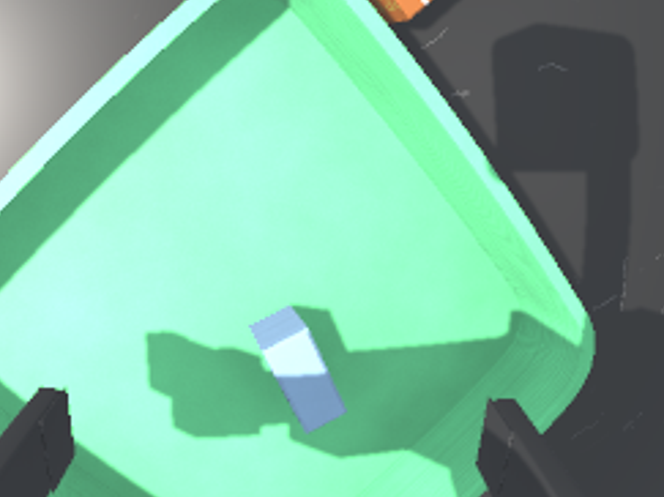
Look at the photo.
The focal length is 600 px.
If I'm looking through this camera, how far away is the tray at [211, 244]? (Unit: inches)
8.0 inches.

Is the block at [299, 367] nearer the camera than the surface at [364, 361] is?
Yes.

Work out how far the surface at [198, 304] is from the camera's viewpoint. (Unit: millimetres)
207 millimetres.

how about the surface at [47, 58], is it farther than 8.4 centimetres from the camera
Yes.

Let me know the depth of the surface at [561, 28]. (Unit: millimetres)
233 millimetres.

